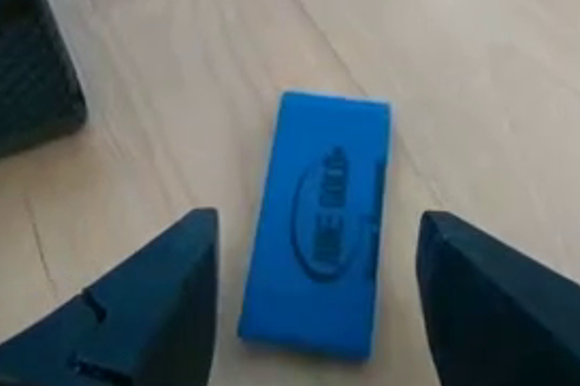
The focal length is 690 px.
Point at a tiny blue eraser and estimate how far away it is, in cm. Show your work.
Pixel: (316, 246)
Endpoints: (261, 212), (379, 233)
Size in pixels = √((379 - 261)² + (233 - 212)²) = 120 px
Physical size ≈ 1.9 cm
Depth = focal length · physical size / size in pixels = 690 · 1.9 / 120 = 10.9 cm
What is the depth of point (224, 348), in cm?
10.4
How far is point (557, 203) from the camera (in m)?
0.111
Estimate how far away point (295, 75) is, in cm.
13.0
